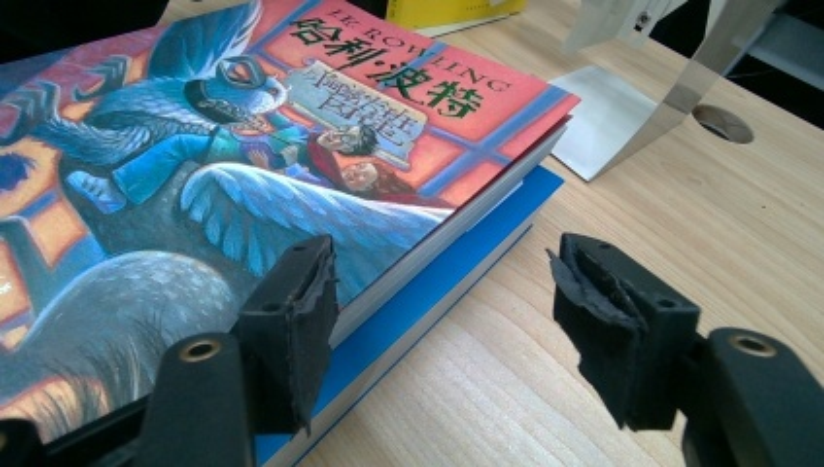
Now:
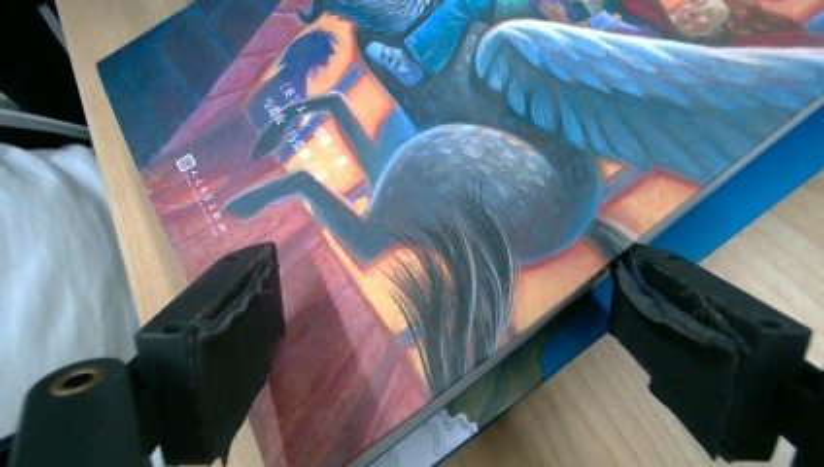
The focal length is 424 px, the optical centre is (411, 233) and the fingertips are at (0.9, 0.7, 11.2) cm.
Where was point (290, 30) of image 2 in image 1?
out of view
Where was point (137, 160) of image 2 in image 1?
out of view
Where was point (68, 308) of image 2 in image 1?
out of view
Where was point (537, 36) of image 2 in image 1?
[241, 177]
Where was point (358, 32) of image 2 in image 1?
[62, 160]
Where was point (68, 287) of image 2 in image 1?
out of view
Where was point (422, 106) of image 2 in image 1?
[118, 233]
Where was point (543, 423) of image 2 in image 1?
out of view
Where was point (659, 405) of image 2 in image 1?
out of view
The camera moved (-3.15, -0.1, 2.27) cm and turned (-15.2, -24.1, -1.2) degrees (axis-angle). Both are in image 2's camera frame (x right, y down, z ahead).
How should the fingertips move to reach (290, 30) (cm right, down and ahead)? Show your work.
Same point in image 1: out of view, so can't triangulate
Depth by eye ≈ 14.2 cm
Right of the camera = (x - centre x) · depth / focal length = (290 - 411) · 14.2 / 424 = -4.1 cm
Down from the camera = (y - centre y) · depth / focal length = (30 - 233) · 14.2 / 424 = -6.8 cm
Offset = (right, down, depth) - fingertips = (-4.1, -6.8, 14.2) - (0.9, 0.7, 11.2) = (-5.0, -7.5, 3.0) cm
Between the fingers? no
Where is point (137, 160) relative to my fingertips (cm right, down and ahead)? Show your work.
Same point in image 1: out of view, so can't triangulate
Depth by eye ≈ 12.8 cm
Right of the camera = (x - centre x) · depth / focal length = (137 - 411) · 12.8 / 424 = -8.3 cm
Down from the camera = (y - centre y) · depth / focal length = (160 - 233) · 12.8 / 424 = -2.2 cm
Offset = (right, down, depth) - fingertips = (-8.3, -2.2, 12.8) - (0.9, 0.7, 11.2) = (-9.2, -2.9, 1.6) cm
Between the fingers? no
